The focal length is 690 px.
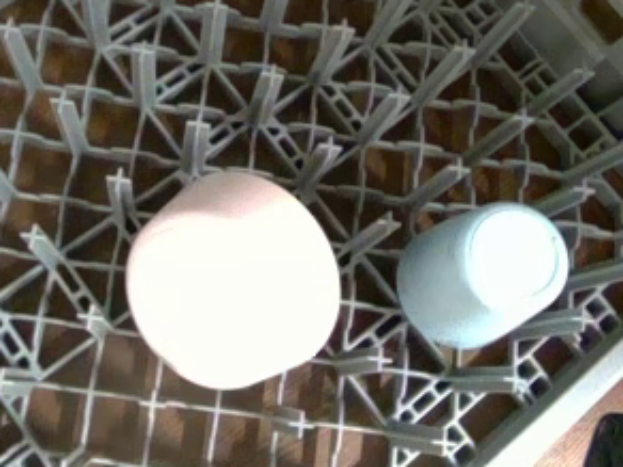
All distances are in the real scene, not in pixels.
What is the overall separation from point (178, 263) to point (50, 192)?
0.455 ft

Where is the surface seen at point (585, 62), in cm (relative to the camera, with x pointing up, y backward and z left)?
(12.1, -50.1, -19.1)

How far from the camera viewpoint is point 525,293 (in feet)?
1.20

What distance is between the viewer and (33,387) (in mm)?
402

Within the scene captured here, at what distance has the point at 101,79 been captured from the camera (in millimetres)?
459

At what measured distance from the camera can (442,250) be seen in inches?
15.02

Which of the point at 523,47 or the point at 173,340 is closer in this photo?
the point at 173,340

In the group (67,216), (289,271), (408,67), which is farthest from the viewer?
(408,67)

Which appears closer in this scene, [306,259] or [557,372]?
[306,259]

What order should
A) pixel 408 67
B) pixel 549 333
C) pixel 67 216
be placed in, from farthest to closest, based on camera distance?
1. pixel 408 67
2. pixel 549 333
3. pixel 67 216

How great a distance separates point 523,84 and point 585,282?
15.1 cm

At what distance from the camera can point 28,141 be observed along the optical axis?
1.433 ft

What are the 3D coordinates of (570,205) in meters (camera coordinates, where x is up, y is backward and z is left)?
(0.020, -0.496, -0.176)

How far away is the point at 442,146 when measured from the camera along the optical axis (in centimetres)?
50.4

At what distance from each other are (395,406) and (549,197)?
182 millimetres

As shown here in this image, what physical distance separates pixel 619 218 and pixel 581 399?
0.14m

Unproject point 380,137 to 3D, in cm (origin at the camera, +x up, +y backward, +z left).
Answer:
(6.9, -49.5, -4.8)

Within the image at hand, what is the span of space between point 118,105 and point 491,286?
268mm

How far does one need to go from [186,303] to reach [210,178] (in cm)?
6.7

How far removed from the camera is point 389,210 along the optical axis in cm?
48.2

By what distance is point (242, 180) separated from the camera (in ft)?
1.19

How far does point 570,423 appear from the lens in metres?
0.46

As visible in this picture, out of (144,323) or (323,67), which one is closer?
(144,323)
